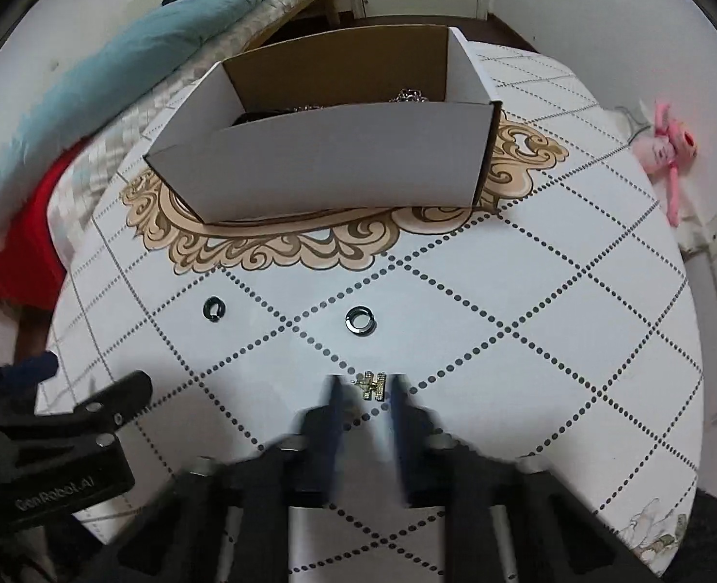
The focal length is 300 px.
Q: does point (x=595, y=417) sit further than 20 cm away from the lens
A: nope
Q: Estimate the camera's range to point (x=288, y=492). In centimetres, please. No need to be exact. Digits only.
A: 6
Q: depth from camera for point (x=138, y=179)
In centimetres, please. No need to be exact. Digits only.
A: 23
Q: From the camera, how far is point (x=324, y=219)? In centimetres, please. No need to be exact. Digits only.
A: 17
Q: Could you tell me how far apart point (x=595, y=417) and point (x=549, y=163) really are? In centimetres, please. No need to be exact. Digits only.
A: 16
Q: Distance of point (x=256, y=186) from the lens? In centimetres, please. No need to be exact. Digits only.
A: 15
